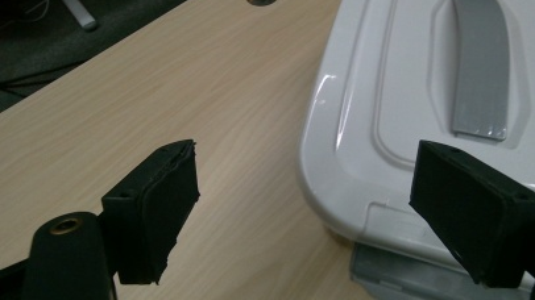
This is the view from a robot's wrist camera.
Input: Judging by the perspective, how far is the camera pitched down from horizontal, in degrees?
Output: 60
